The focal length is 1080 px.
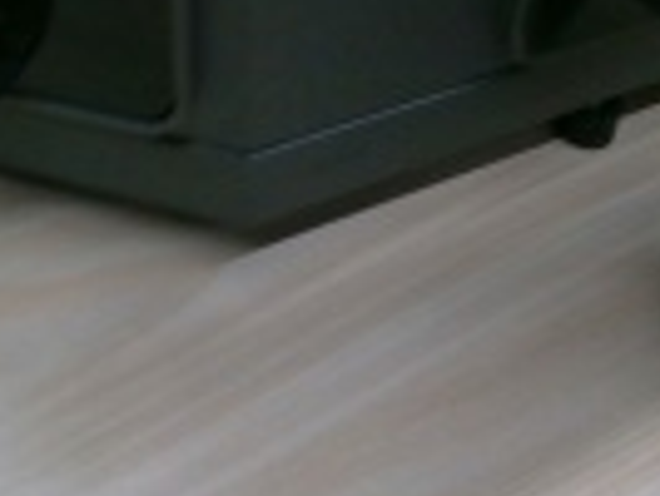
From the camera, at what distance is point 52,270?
18.4 cm

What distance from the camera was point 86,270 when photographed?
0.605 ft

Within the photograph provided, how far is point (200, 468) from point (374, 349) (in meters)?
0.036

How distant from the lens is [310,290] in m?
0.186

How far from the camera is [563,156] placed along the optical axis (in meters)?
0.216

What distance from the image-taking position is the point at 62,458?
0.520ft

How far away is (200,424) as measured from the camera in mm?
165

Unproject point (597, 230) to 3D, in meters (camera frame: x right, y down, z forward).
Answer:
(0.050, -0.003, 0.203)

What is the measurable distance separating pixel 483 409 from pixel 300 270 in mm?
41

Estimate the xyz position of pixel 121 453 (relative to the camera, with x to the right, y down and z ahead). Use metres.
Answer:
(-0.031, 0.031, 0.160)

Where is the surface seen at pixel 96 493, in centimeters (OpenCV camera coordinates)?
(-3.4, 3.6, 15.5)

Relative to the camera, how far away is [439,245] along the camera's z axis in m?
0.197

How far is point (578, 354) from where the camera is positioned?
181 millimetres

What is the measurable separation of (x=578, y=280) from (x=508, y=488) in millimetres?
47

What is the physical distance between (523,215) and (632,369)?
38 mm

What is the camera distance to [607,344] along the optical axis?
7.21 inches
